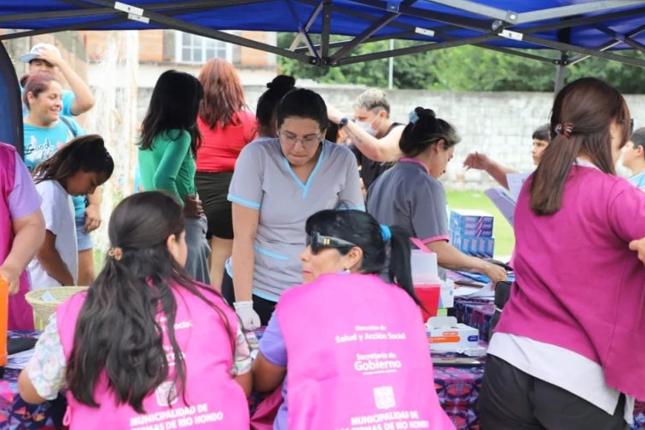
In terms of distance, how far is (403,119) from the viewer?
680 inches

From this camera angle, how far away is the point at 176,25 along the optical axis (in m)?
3.28

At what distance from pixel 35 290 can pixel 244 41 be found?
1.58 metres

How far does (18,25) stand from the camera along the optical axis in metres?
4.04

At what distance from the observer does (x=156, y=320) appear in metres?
1.85

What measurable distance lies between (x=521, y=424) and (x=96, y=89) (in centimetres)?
882

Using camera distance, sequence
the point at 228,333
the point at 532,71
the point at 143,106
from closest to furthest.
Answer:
1. the point at 228,333
2. the point at 143,106
3. the point at 532,71

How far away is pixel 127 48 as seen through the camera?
32.0 feet

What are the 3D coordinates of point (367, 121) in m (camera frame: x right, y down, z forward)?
(0.31, -0.65, 6.07)

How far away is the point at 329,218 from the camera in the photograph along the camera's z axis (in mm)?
2170

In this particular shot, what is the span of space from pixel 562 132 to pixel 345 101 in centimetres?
1438

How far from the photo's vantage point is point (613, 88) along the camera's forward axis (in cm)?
227

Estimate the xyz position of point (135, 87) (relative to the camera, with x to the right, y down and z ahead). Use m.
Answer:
(-2.41, -1.65, 11.33)

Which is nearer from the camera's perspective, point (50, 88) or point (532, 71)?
point (50, 88)

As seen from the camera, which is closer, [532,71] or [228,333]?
[228,333]

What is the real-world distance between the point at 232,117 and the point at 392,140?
103 centimetres

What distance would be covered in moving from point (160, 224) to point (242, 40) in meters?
1.86

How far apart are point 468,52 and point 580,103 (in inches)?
1050

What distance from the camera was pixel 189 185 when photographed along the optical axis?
4.39m

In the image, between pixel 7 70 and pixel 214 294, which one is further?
pixel 7 70

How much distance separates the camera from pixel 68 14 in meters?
3.29

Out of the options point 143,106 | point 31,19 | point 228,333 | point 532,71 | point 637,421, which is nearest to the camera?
point 228,333

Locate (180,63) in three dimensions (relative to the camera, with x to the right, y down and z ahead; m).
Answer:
(-3.37, -3.60, 20.83)
